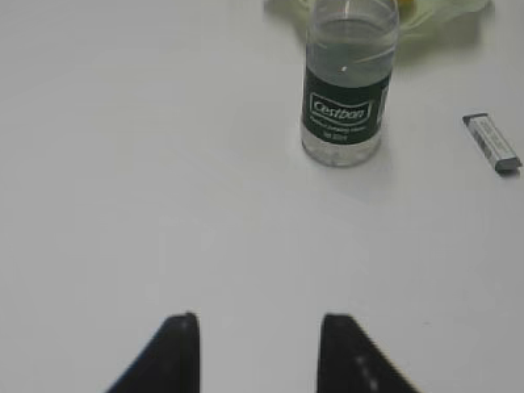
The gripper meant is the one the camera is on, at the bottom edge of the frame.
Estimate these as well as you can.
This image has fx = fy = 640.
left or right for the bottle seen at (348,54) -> right
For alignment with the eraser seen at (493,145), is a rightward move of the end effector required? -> yep
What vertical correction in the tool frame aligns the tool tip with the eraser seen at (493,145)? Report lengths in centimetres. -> down: 6 cm
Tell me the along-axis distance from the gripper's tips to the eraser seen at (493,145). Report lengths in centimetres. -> 36 cm
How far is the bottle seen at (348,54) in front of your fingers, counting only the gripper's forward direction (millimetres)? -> 306 mm
